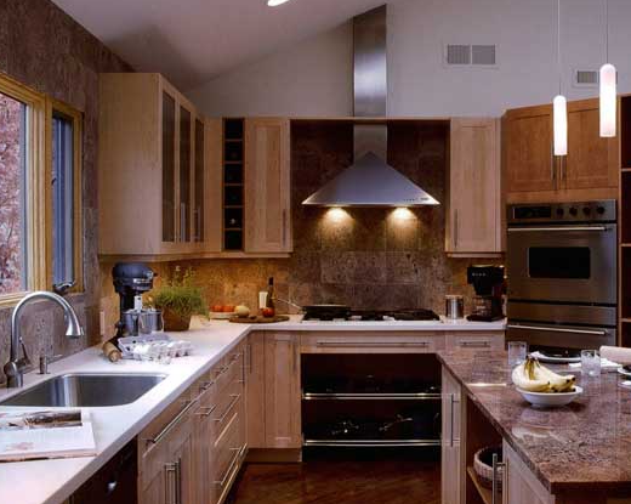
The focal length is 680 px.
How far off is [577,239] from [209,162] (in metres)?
2.52

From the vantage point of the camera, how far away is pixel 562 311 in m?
4.33

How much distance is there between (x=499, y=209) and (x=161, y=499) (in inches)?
126

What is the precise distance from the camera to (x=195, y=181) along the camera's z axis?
443 cm

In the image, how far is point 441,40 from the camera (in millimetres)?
5079

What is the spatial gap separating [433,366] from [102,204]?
8.47 ft

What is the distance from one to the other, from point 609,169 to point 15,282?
3.45 meters

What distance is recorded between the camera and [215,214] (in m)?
4.77

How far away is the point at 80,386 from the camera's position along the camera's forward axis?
2716 mm

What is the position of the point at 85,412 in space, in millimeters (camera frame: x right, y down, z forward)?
(-668, 468, 2023)

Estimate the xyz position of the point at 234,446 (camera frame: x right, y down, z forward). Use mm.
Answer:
(-451, 1102, 3876)

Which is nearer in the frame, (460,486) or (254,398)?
(460,486)

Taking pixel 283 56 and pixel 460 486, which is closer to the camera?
pixel 460 486

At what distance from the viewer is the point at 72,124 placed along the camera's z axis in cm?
338

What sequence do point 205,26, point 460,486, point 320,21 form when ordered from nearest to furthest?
point 460,486
point 205,26
point 320,21

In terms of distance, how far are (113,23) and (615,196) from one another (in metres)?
3.10

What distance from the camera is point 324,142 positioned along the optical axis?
514 cm

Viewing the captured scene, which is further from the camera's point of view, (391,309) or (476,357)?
(391,309)

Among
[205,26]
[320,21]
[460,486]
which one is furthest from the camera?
[320,21]

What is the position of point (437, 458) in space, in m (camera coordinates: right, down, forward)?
(0.83, 1.39, 4.51)

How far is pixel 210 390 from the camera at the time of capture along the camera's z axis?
3.14 metres

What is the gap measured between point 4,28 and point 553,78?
3.85m

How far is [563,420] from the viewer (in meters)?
2.06
